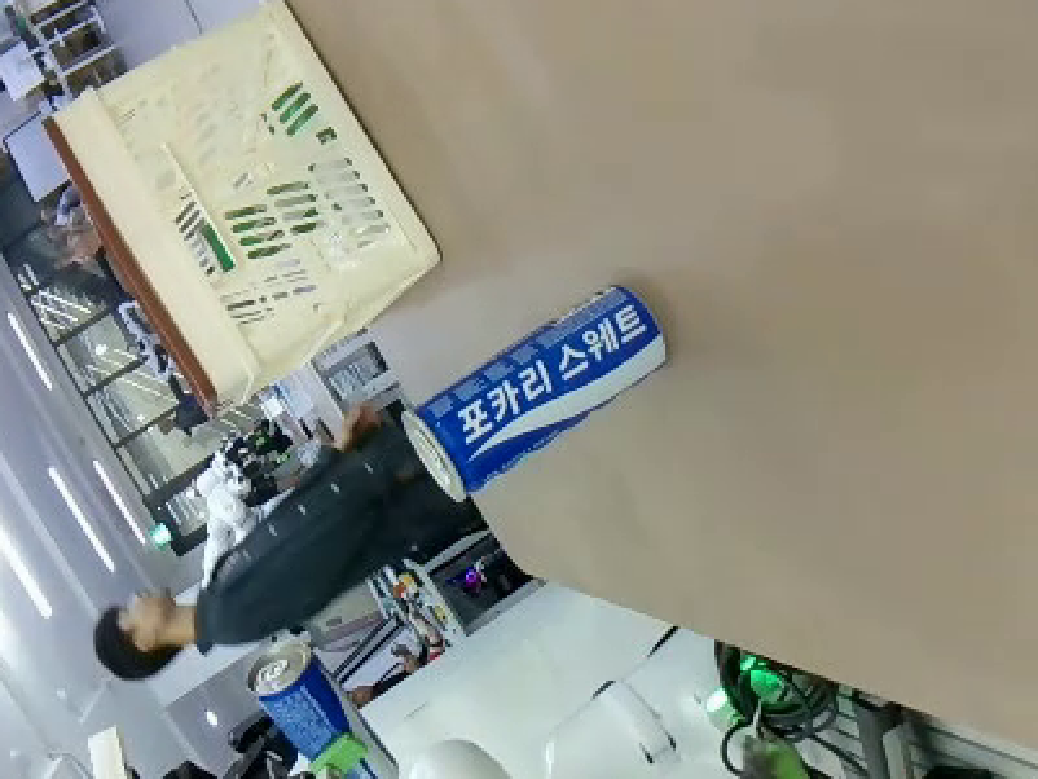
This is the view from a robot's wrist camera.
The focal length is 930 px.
Can you tell how far the basket is from the camera? In inches, please. Answer: 25.3 in.
Tell me how wide the can at (586,358) is. In inches, please. Answer: 1.9 in.
What's the distance between the basket at (275,236) and the can at (586,358)? In inches, please. Answer: 12.1 in.
What's the distance to the can at (586,358) from the camera position? In inches, please. Answer: 18.0 in.
how long is the can at (586,358) actually, not in the image
In inches, please. Answer: 5.3 in.
